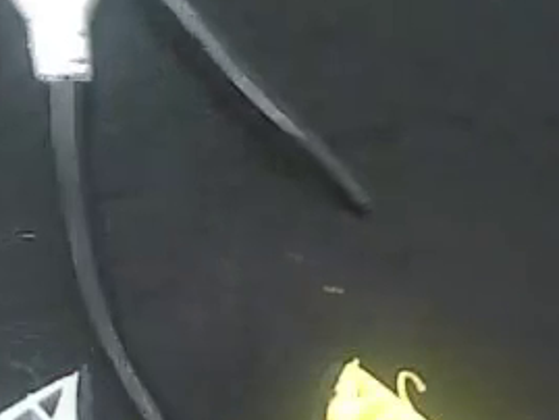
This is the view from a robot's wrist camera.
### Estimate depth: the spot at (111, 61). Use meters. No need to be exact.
0.22m

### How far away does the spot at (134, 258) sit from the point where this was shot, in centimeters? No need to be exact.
20cm

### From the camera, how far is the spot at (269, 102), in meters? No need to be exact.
0.22m

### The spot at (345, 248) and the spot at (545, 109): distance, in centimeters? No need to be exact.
7cm

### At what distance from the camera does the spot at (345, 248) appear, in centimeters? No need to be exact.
22cm

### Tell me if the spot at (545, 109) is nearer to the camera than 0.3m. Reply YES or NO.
YES

